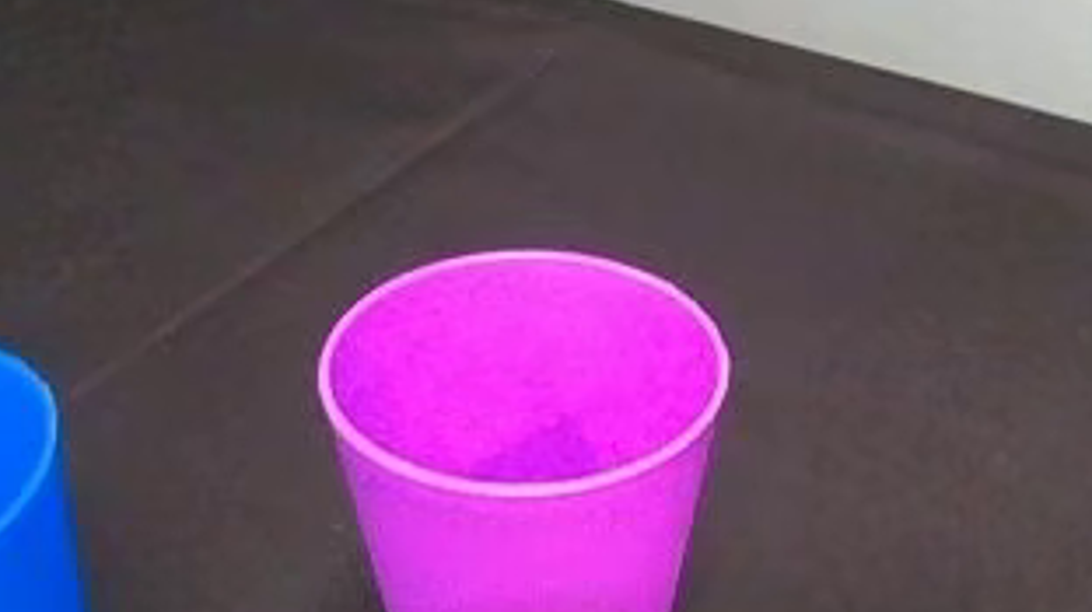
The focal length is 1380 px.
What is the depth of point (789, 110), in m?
0.46
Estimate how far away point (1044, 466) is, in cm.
32.6
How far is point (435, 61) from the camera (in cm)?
48.5
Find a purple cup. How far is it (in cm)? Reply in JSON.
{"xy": [523, 400], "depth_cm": 25.7}
